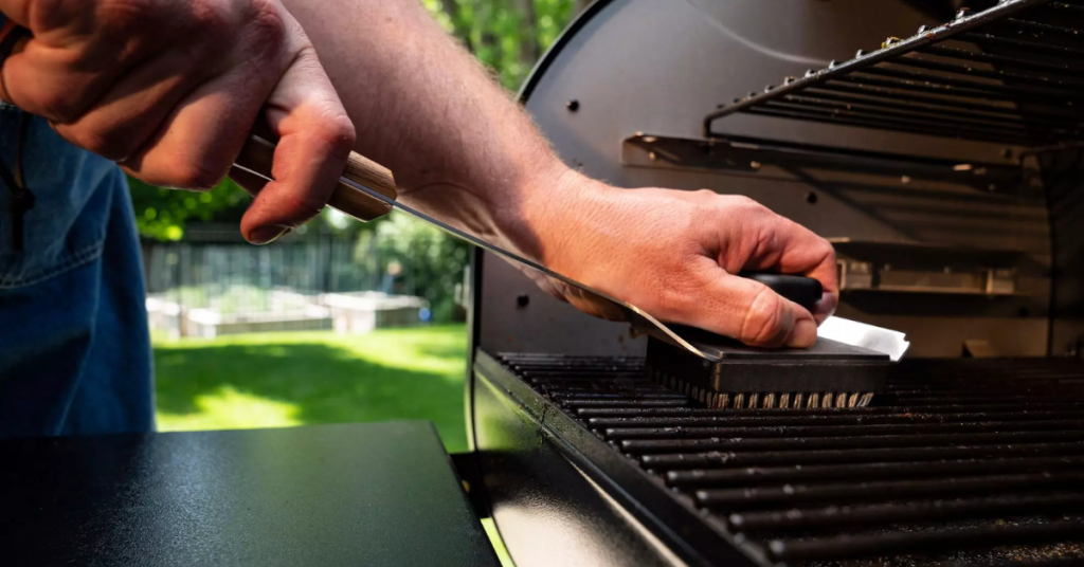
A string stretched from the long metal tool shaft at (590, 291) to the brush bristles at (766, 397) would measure 9.2 centimetres.
